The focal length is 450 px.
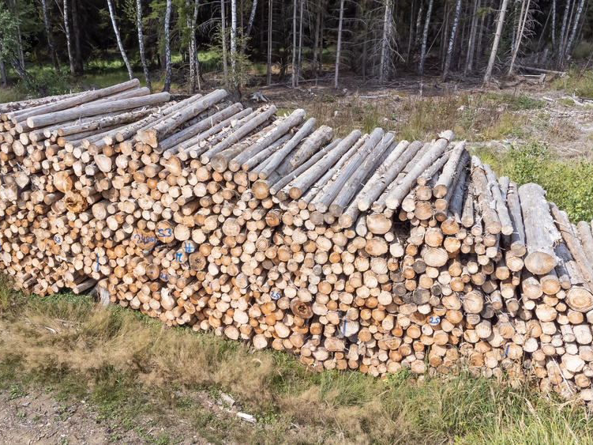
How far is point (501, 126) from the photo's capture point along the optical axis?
39.0 feet

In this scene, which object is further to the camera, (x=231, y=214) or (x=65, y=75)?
(x=65, y=75)

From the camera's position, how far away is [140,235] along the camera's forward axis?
4995 mm

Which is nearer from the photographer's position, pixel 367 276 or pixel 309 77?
pixel 367 276

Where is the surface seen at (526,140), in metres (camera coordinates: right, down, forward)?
(5.56, -2.00, 11.29)

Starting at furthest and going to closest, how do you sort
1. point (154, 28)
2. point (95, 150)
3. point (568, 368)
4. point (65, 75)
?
point (154, 28), point (65, 75), point (95, 150), point (568, 368)

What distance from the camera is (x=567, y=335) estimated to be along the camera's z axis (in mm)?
4007

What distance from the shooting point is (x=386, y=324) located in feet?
14.7

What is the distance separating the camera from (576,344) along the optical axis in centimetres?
401

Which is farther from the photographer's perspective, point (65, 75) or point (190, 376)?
point (65, 75)

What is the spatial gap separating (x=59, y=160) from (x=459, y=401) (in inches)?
191

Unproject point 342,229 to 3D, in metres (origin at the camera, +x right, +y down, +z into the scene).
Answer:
(0.43, 0.07, 4.27)

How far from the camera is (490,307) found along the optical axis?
4262 mm

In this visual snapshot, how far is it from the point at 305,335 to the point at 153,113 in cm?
354

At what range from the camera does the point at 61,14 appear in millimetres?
21174

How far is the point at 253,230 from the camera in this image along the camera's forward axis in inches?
180

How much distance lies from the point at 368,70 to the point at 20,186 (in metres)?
21.9

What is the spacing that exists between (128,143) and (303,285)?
95.1 inches

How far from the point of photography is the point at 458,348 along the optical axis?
14.7 feet

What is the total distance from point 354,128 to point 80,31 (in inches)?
709

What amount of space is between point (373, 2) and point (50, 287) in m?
21.0

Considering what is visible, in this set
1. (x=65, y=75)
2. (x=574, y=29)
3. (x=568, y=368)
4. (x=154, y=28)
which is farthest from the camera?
(x=574, y=29)

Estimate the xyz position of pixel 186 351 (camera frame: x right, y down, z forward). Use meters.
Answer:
(-1.18, 1.38, 4.69)
